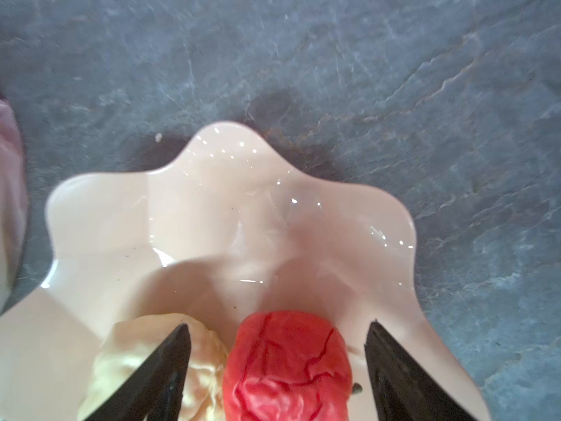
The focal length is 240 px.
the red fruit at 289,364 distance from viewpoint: 117 millimetres.
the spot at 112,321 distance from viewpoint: 163 millimetres.
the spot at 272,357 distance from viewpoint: 119 millimetres.
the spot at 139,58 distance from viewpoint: 210 millimetres.
